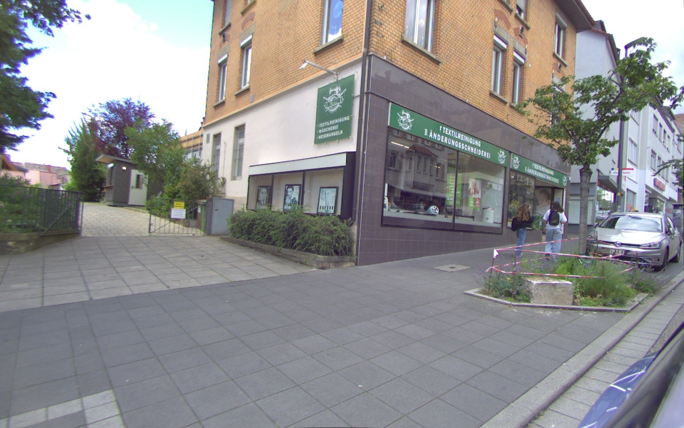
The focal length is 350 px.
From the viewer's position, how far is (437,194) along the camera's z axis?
12899 mm

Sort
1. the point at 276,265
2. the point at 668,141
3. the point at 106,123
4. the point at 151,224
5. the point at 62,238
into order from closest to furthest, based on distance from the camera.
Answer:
1. the point at 276,265
2. the point at 62,238
3. the point at 151,224
4. the point at 106,123
5. the point at 668,141

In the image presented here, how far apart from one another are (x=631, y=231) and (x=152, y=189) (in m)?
19.7

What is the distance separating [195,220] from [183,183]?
1.43 meters

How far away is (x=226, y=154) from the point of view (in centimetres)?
1435

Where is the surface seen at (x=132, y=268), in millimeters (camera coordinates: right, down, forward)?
(-3855, 1065, 6655)

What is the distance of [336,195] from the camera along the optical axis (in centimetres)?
867

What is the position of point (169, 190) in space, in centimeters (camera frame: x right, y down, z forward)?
(-706, -77, 1486)

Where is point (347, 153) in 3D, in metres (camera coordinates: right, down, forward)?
(0.22, -1.25, 8.09)

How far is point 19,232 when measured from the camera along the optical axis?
25.1 feet

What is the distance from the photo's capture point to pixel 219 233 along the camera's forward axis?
11980mm

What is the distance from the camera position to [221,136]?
14991 mm

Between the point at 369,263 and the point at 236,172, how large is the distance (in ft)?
25.4

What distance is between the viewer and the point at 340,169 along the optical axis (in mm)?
8653

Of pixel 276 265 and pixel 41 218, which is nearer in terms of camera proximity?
pixel 276 265

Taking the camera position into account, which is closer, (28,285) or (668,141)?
(28,285)

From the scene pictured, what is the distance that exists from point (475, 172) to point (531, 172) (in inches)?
90.5

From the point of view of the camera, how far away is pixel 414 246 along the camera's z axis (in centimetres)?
930

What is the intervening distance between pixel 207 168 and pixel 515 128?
11.8 metres

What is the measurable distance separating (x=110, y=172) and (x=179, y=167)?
910 centimetres

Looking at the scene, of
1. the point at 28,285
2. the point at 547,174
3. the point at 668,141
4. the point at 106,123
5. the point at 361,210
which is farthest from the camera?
the point at 668,141

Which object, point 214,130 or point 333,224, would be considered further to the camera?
point 214,130

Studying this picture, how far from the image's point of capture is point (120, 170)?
20834 mm
